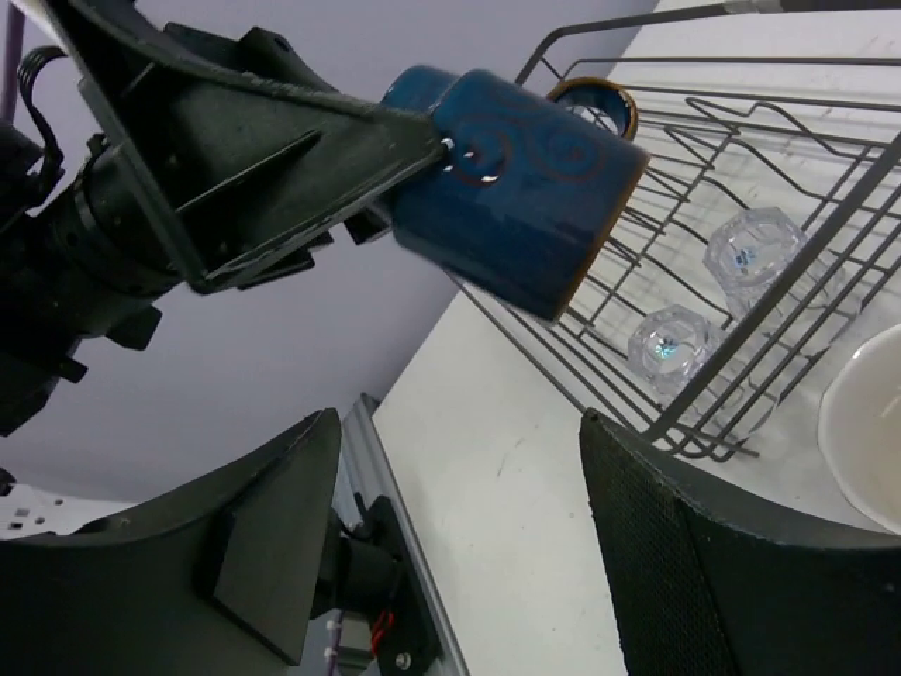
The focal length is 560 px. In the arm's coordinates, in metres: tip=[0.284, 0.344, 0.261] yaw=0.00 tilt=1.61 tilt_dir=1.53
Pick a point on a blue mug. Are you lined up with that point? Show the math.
Blue mug: pixel (521, 204)
Where the gripper would land if lowered vertically: (829, 606)
Error right in the picture ≈ 0.039 m (measured in the arm's xy plane; from this camera angle, the point appears left of the landing spot)
Error up in the picture ≈ 0.046 m
Picture right, in the arm's axes = (cos(yaw), sin(yaw)) = (cos(0.00), sin(0.00)) = (1.000, 0.000)
Picture up, in the arm's axes = (-sin(yaw), cos(yaw)) = (0.000, 1.000)
Move = error right × picture right + error up × picture up = 0.039 × (1.000, 0.000) + 0.046 × (0.000, 1.000) = (0.039, 0.046) m
New position = tip + move = (0.284, 0.344) + (0.039, 0.046) = (0.323, 0.390) m
Distance to move = √(0.039² + 0.046²) = 0.060 m
Lined up (within 0.02 m)? 0.060 ≥ 0.02, so no
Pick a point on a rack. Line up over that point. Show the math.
Rack: pixel (793, 133)
Where the gripper would land if lowered vertically: (829, 606)
Error right in the picture ≈ 0.113 m (measured in the arm's xy plane; from this camera angle, the point appears left of the landing spot)
Error up in the picture ≈ 0.301 m
Picture right, in the arm's axes = (cos(yaw), sin(yaw)) = (cos(0.00), sin(0.00)) = (1.000, 0.000)
Picture up, in the arm's axes = (-sin(yaw), cos(yaw)) = (0.000, 1.000)
Move = error right × picture right + error up × picture up = 0.113 × (1.000, 0.000) + 0.301 × (0.000, 1.000) = (0.113, 0.301) m
New position = tip + move = (0.284, 0.344) + (0.113, 0.301) = (0.397, 0.645) m
Distance to move = √(0.113² + 0.301²) = 0.322 m
Lined up before the move (within 0.02 m)? 0.322 ≥ 0.02, so no
